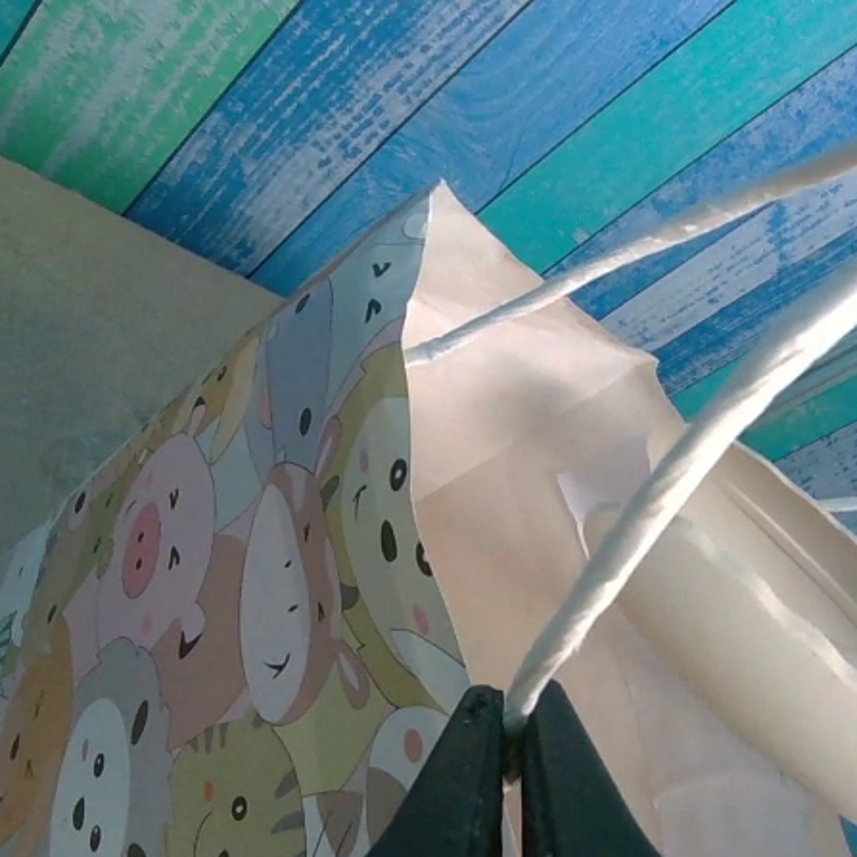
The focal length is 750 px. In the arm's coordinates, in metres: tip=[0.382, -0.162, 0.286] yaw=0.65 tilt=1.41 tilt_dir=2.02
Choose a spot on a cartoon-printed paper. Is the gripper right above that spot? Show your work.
Cartoon-printed paper: pixel (211, 675)
Spot straight below the gripper: (512, 720)
Gap right in the image ≈ 0.001 m
Gap up in the image ≈ 0.042 m
Image right, in the arm's axes = (cos(yaw), sin(yaw)) = (cos(0.65), sin(0.65)) = (0.796, 0.605)
Image up, in the arm's axes = (-sin(yaw), cos(yaw)) = (-0.605, 0.796)
Move = gap right × image right + gap up × image up = 0.001 × (0.796, 0.605) + 0.042 × (-0.605, 0.796) = (-0.025, 0.034) m
Target = tip + move = (0.382, -0.162) + (-0.025, 0.034) = (0.357, -0.128) m
Length of the move = √((-0.025)² + 0.034²) = 0.042 m
Lined up (within 0.02 m)? 0.042 ≥ 0.02, so no
